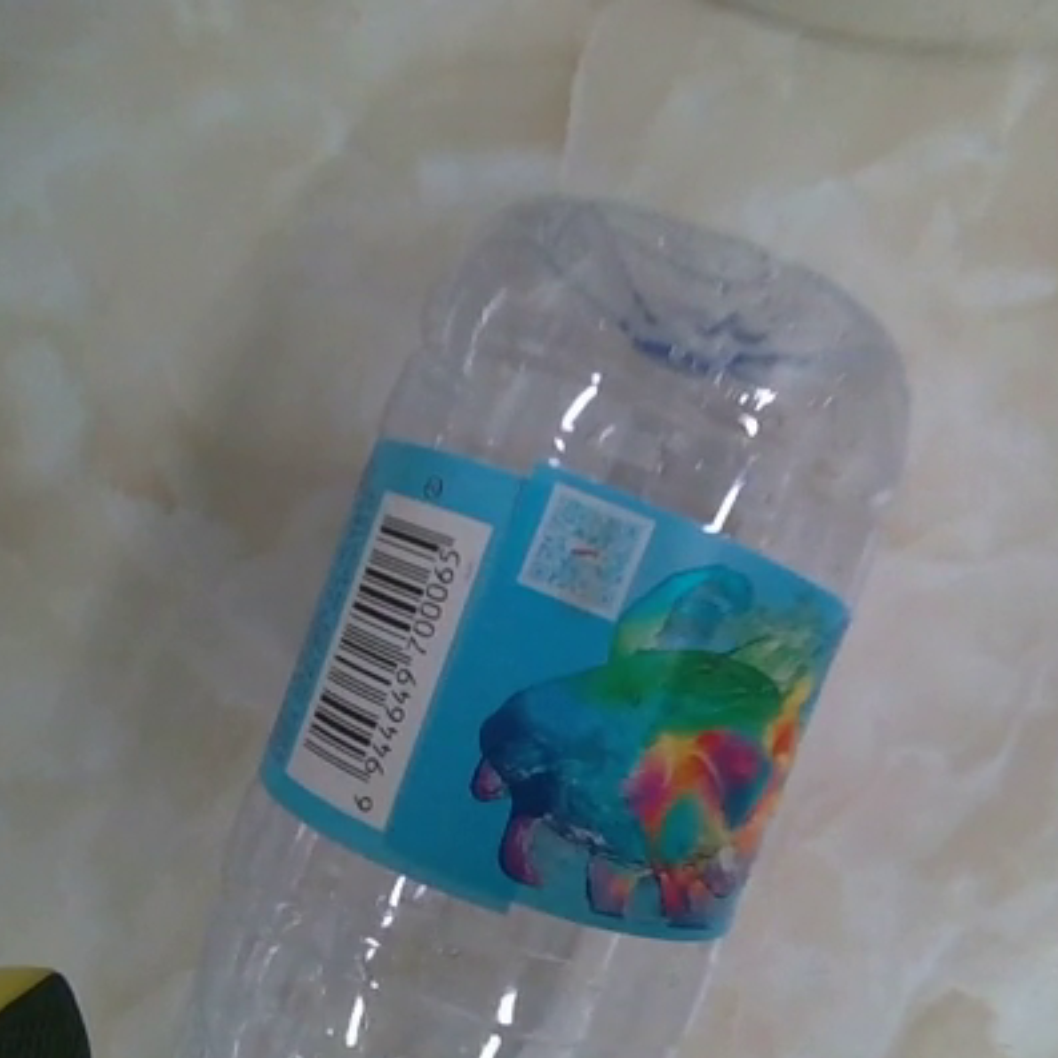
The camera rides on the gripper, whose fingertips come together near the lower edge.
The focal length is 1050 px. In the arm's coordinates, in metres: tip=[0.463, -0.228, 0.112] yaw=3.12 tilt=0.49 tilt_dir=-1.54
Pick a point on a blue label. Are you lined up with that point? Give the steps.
Blue label: at (544, 712)
Going straight down, the gripper lands at: (604, 951)
Offset right in the picture ≈ -0.007 m
Offset up in the picture ≈ 0.028 m
Picture right, in the arm's axes = (cos(yaw), sin(yaw)) = (cos(3.12), sin(3.12)) = (-1.000, 0.022)
Picture up, in the arm's axes = (-sin(yaw), cos(yaw)) = (-0.022, -1.000)
Move = offset right * picture right + offset up * picture up = -0.007 * (-1.000, 0.022) + 0.028 * (-0.022, -1.000) = (0.006, -0.028) m
Target = tip + move = (0.463, -0.228) + (0.006, -0.028) = (0.469, -0.256) m
Distance to move = sqrt(0.006^2 + (-0.028)^2) = 0.029 m
Lined up (within 0.02 m)? 0.029 >= 0.02, so no
